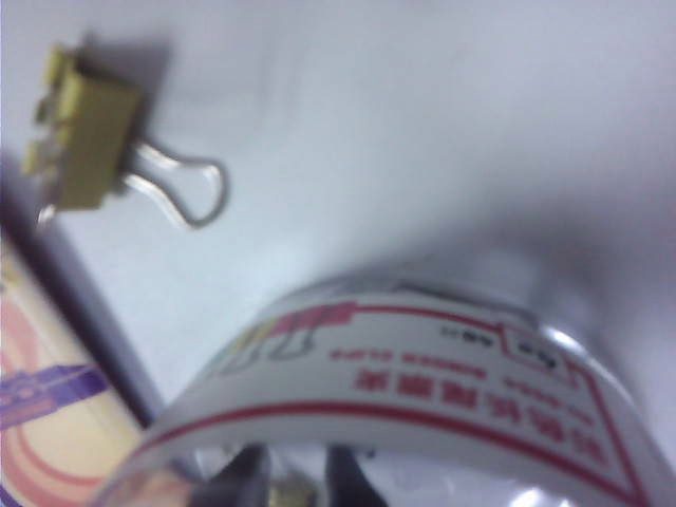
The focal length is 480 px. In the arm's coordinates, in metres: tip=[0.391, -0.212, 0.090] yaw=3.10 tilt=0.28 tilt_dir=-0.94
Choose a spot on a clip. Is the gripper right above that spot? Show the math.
Clip: at (88, 111)
Going straight down, the gripper lands at: (306, 431)
Gap right in the image ≈ -0.035 m
Gap up in the image ≈ 0.063 m
Image right, in the arm's axes = (cos(yaw), sin(yaw)) = (cos(3.10), sin(3.10)) = (-0.999, 0.042)
Image up, in the arm's axes = (-sin(yaw), cos(yaw)) = (-0.042, -0.999)
Move = gap right × image right + gap up × image up = -0.035 × (-0.999, 0.042) + 0.063 × (-0.042, -0.999) = (0.032, -0.064) m
New position = tip + move = (0.391, -0.212) + (0.032, -0.064) = (0.423, -0.276) m
Length of the move = √(0.032² + (-0.064)²) = 0.072 m
Lined up (within 0.02 m)? 0.072 ≥ 0.02, so no
